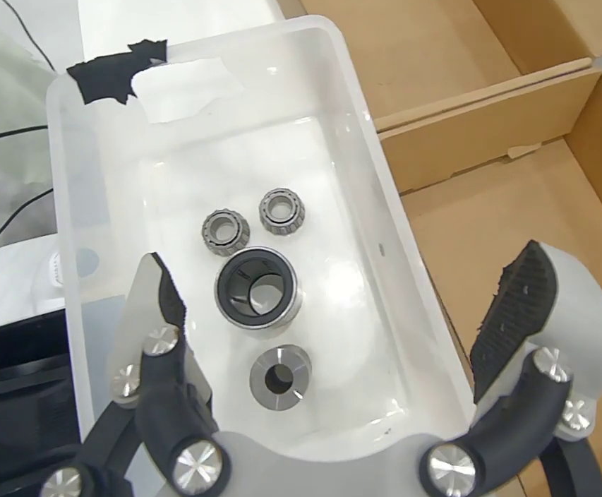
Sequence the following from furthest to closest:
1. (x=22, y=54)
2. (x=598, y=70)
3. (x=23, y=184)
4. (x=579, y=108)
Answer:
1. (x=23, y=184)
2. (x=22, y=54)
3. (x=579, y=108)
4. (x=598, y=70)

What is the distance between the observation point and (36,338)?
0.57 metres

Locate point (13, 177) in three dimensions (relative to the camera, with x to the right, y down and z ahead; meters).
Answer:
(-0.464, -0.114, 0.569)

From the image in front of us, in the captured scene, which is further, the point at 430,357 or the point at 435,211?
the point at 435,211

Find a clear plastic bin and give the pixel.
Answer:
[353,89]

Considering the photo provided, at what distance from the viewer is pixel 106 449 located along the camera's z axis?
0.266 ft

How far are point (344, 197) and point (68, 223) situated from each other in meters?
0.19

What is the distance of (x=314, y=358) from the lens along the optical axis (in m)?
0.27

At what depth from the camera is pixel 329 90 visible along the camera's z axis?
0.26m

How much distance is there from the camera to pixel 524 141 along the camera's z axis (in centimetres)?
26.9

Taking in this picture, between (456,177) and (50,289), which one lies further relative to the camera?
(50,289)

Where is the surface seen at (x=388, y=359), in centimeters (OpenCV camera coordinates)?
(6.8, 8.8, 26.3)

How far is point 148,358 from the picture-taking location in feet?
0.28

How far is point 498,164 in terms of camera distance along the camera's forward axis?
0.28 meters

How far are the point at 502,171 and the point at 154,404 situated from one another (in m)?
0.31

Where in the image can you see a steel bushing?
[282, 375]

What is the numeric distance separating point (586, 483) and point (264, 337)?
0.755 ft

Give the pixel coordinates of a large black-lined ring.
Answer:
(256, 290)

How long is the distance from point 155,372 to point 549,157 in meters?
0.35

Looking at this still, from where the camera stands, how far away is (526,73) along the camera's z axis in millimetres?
297
